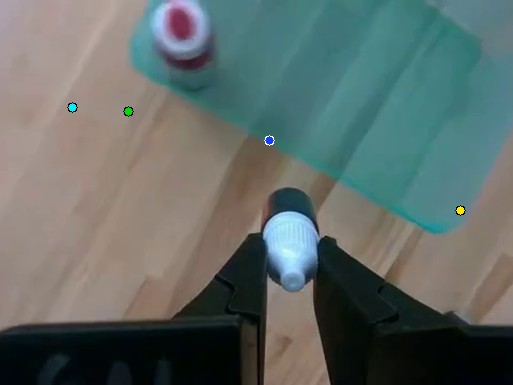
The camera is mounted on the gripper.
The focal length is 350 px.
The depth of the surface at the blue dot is 11.4 inches.
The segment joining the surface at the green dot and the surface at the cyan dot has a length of 1.6 inches.
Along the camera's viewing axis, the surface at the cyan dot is 10.7 inches out.
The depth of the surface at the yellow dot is 12.4 inches.
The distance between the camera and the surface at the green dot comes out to 10.9 inches.
